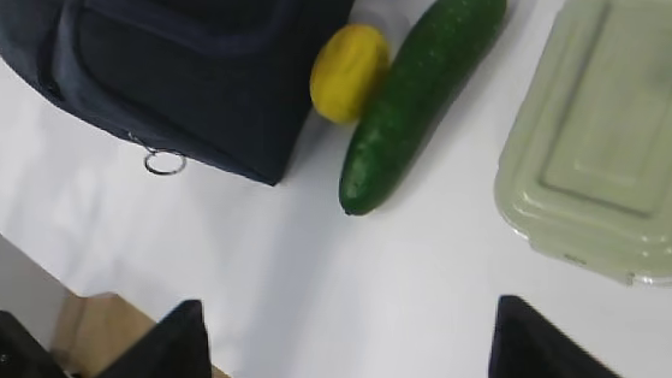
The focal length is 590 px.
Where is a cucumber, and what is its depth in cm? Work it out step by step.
Pixel: (453, 34)
Opposite edges: (390, 73), (442, 108)
Span in pixels = √((442 − 390)² + (108 − 73)²) = 63 px
Actual span ≈ 3.9 cm
Depth = focal length × actual span / span in pixels = 590 × 3.9 / 63 = 36.5 cm
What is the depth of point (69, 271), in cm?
59.1
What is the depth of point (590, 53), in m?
0.280
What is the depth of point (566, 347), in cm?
9.7
